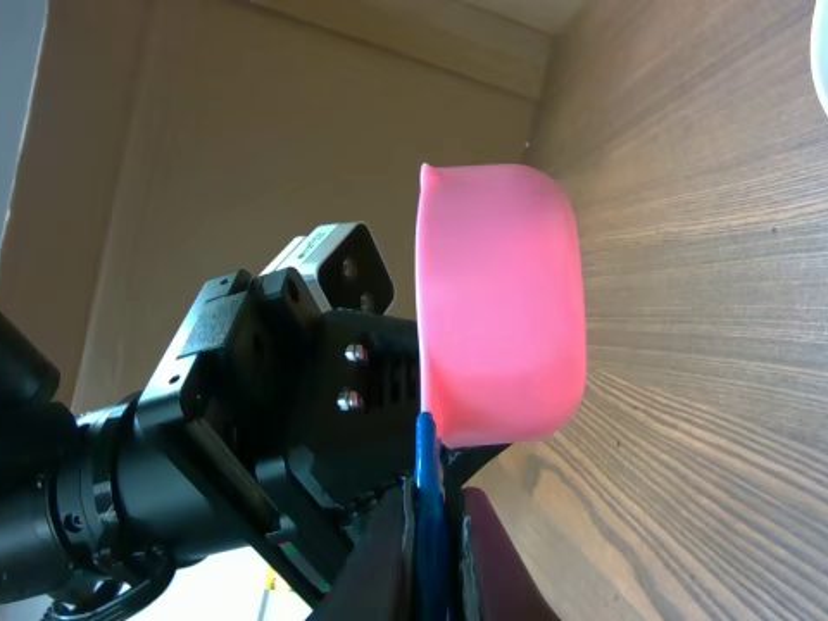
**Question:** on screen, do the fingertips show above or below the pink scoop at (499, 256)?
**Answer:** below

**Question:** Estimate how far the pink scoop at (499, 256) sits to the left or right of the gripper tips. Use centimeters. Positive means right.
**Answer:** 1.3

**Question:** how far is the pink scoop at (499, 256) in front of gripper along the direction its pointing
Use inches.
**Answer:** 1.5

